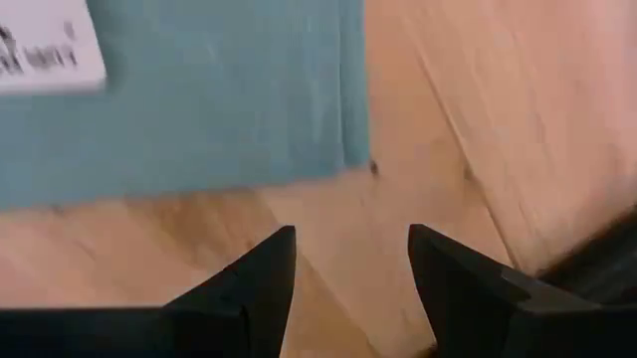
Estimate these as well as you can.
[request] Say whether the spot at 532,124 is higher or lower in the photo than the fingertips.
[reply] Higher.
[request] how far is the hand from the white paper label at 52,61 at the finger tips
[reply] About 11.2 centimeters.
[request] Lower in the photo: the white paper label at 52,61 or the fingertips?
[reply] The fingertips.
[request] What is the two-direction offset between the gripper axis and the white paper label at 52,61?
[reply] 9.6 centimeters to the left; 5.6 centimeters up.
